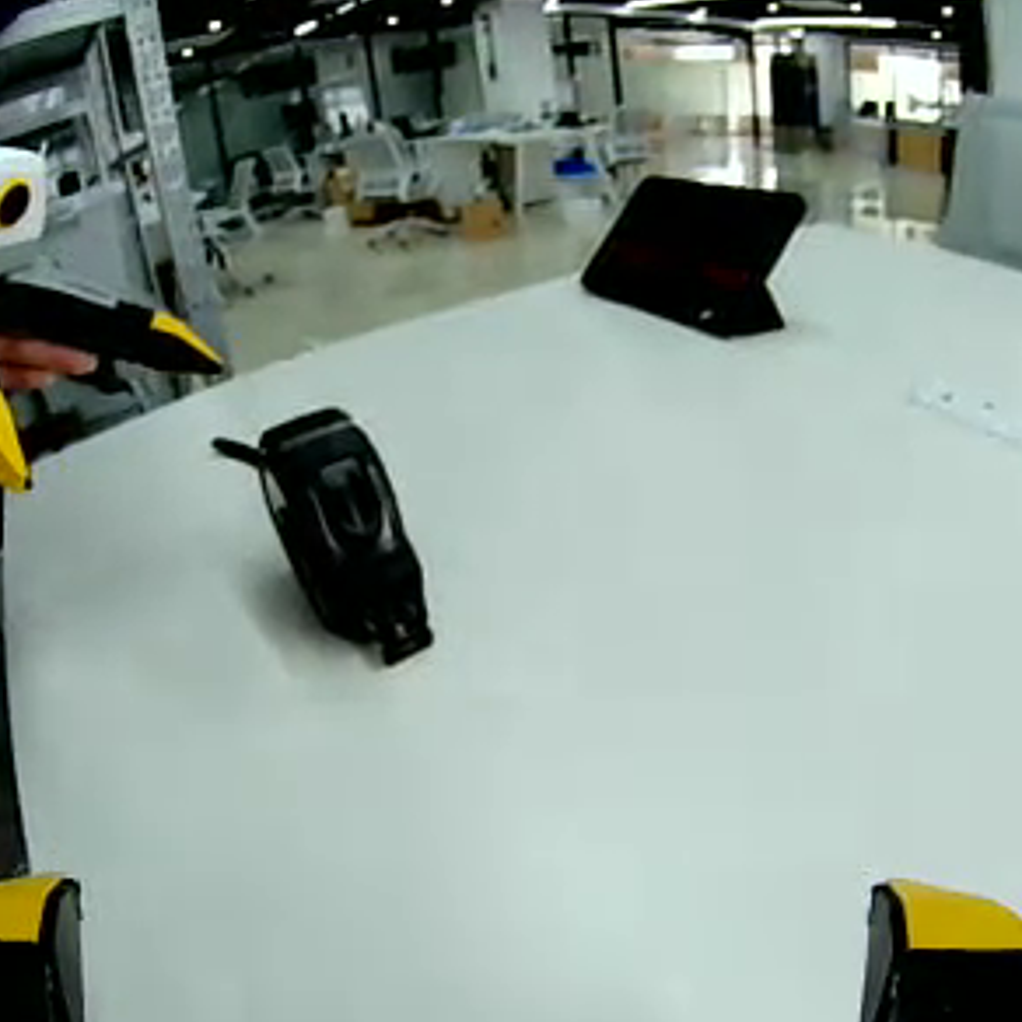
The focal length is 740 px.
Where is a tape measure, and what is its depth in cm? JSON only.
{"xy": [344, 530], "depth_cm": 30.0}
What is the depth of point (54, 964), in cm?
7.9
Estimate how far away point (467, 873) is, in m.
0.212
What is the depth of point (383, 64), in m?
5.047
